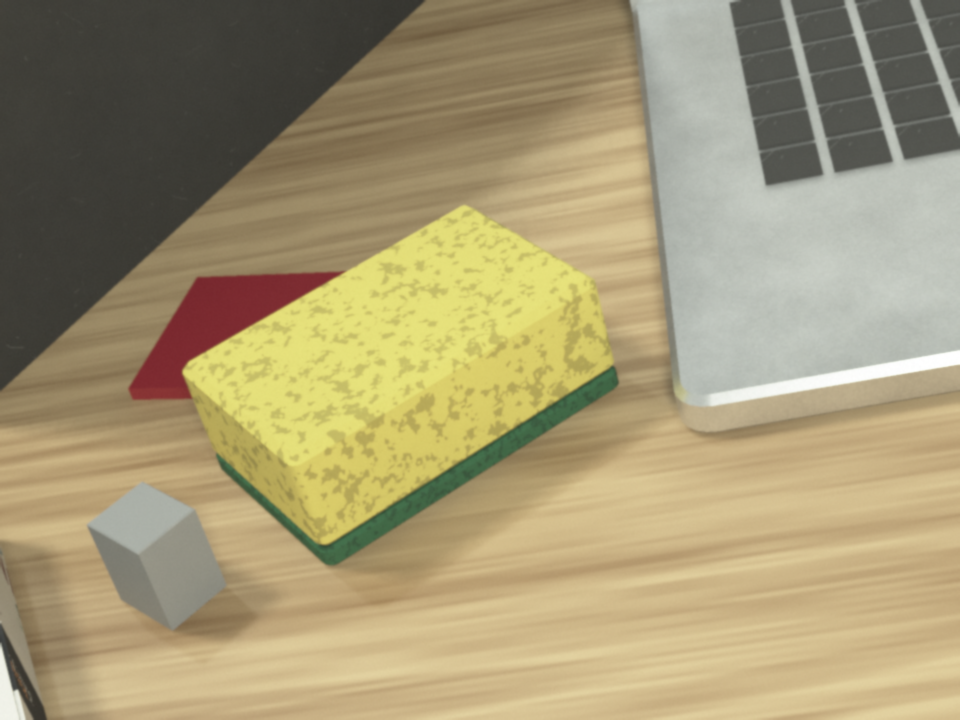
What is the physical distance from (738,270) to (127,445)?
171mm

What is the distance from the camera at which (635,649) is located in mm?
431

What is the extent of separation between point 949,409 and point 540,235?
147 millimetres

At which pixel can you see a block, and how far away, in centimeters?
(157, 555), 46.0 centimeters

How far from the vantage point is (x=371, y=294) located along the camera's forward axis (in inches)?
19.82

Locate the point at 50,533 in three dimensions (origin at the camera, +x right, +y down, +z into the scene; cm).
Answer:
(-11.2, 4.5, 51.2)

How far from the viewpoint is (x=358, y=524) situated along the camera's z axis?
0.47 meters

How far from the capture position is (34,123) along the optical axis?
567mm

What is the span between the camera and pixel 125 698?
1.494ft

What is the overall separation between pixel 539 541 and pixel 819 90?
0.18 metres

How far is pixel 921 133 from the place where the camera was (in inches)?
21.47

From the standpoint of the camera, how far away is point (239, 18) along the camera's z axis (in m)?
0.63

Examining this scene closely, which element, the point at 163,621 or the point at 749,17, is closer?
the point at 163,621

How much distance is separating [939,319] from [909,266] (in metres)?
0.02

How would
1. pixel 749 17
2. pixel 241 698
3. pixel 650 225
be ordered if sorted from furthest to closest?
pixel 749 17 > pixel 650 225 > pixel 241 698

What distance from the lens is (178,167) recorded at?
24.41 inches

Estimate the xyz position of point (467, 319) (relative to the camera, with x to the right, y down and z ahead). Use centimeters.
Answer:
(-0.3, -1.0, 48.4)

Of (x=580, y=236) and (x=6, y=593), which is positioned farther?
(x=580, y=236)
